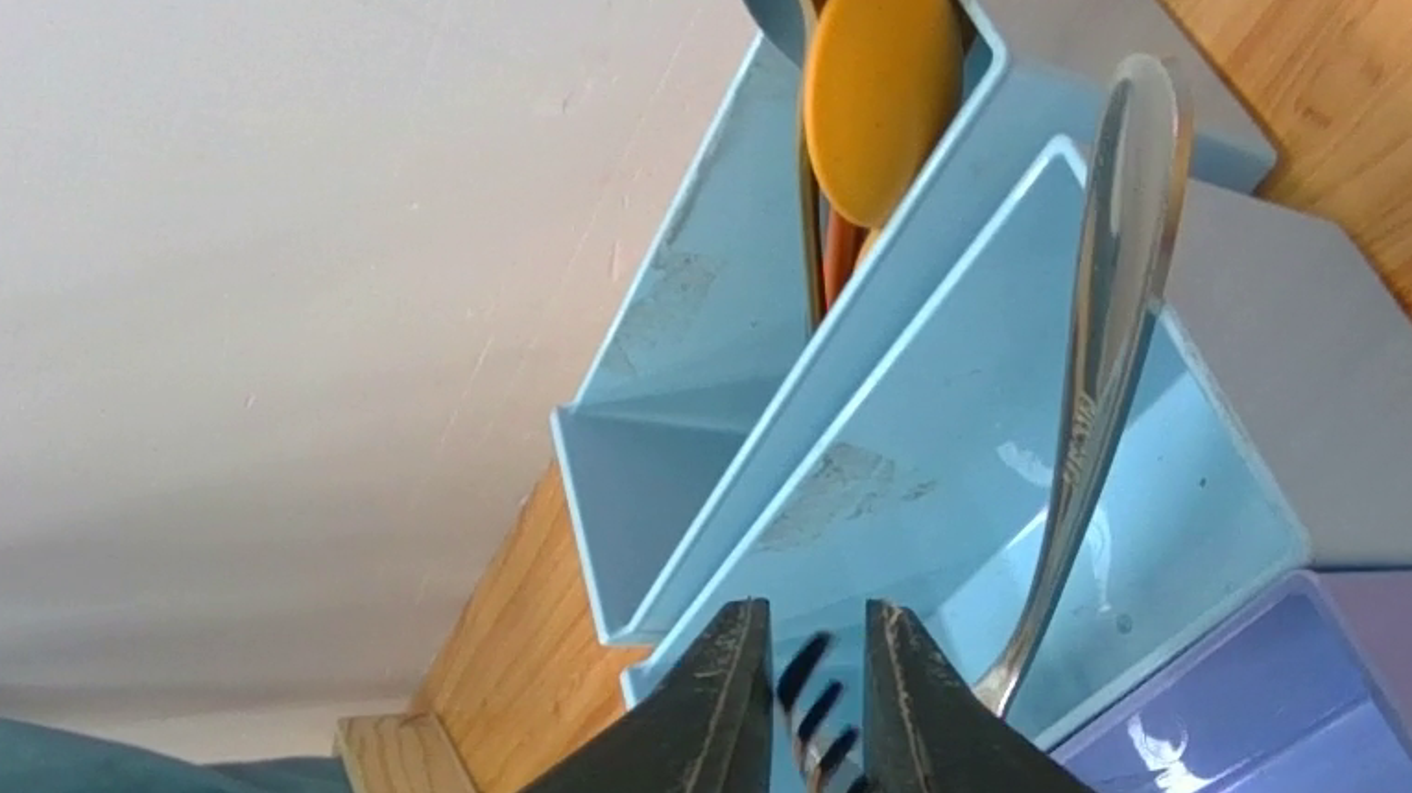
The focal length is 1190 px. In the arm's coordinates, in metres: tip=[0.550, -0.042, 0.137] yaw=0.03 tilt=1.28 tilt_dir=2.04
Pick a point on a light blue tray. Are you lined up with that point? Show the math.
Light blue tray: at (870, 342)
Going straight down, the gripper lands at: (1336, 652)
Gap right in the image ≈ -0.048 m
Gap up in the image ≈ 0.058 m
Image right, in the arm's axes = (cos(yaw), sin(yaw)) = (cos(0.03), sin(0.03)) = (1.000, 0.030)
Image up, in the arm's axes = (-sin(yaw), cos(yaw)) = (-0.030, 1.000)
Move = gap right · image right + gap up · image up = -0.048 · (1.000, 0.030) + 0.058 · (-0.030, 1.000) = (-0.050, 0.057) m
New position = tip + move = (0.550, -0.042) + (-0.050, 0.057) = (0.500, 0.015) m
Distance to move = √((-0.050)² + 0.057²) = 0.076 m
Lined up (within 0.02 m)? 0.076 ≥ 0.02, so no
